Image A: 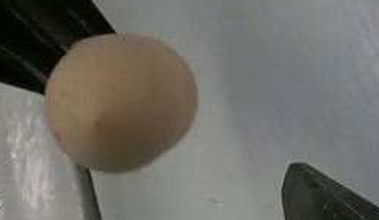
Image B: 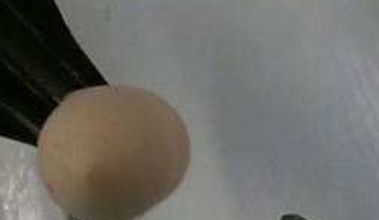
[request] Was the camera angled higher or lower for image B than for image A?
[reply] higher
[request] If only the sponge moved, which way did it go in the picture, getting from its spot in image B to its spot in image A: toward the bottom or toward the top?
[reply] toward the top
